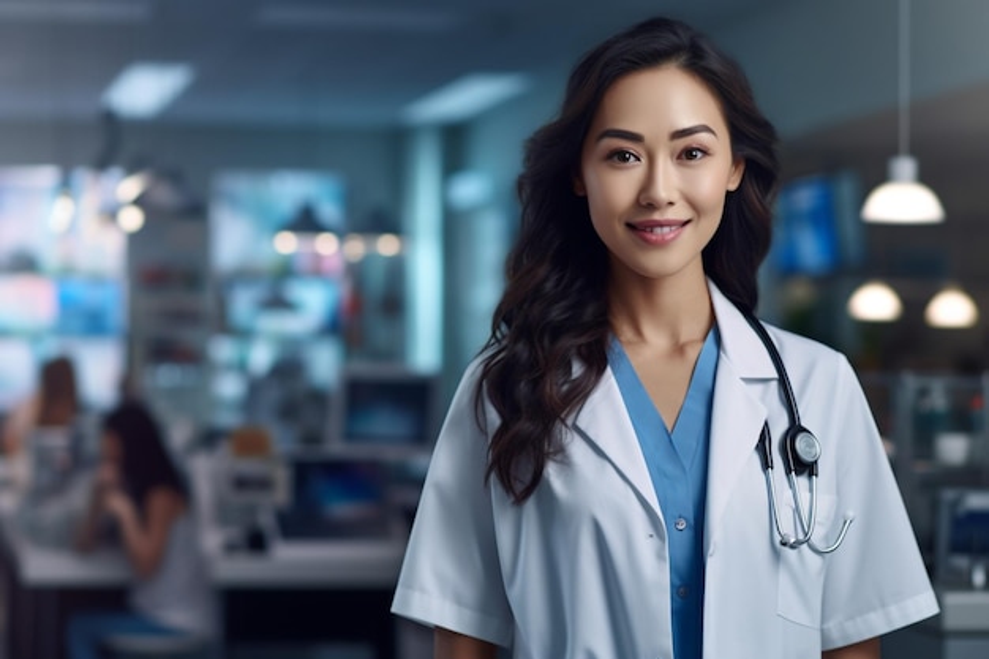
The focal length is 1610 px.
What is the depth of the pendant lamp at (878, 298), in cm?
660.4
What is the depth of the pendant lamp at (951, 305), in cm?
706.6
